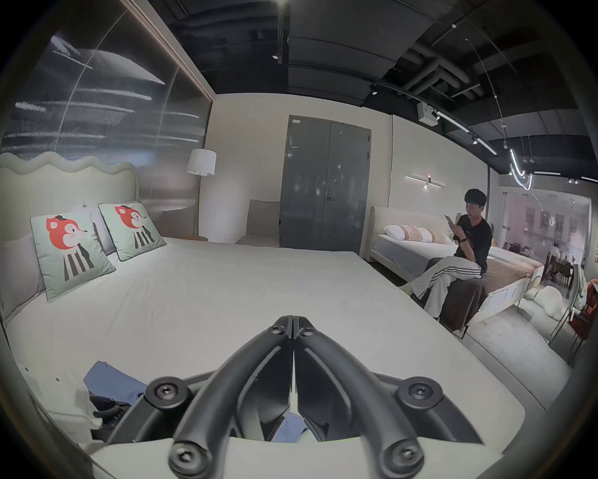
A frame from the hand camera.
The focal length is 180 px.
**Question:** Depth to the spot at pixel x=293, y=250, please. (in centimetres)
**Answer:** ~130.7 cm

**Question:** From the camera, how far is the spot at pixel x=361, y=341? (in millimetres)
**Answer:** ~435 mm

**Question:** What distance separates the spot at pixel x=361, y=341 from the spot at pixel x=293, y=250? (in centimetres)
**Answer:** ~91.9 cm

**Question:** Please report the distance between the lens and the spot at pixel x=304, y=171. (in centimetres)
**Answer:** ~277.7 cm

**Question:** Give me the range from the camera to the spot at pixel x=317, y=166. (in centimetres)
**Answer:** ~277.7 cm

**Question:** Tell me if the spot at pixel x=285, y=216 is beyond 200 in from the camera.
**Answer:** no

